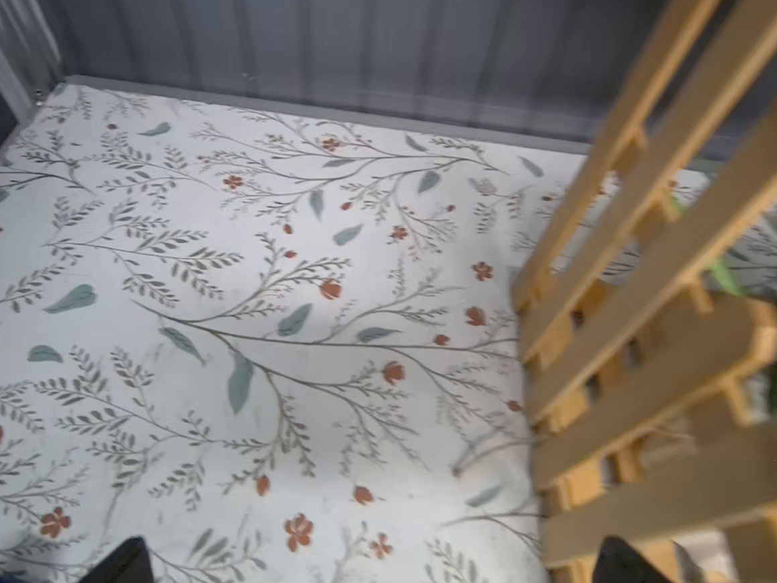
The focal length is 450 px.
- As viewed from the wrist camera, by how much is the slatted wooden rack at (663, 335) above or below the gripper's line?
- It's 0.007 metres up.
- Would you say the slatted wooden rack is left or right of the gripper?
- Right!
- Along the line the hand is pointing, how far ahead of the fingertips does the slatted wooden rack lie?
- Approximately 0.074 metres.
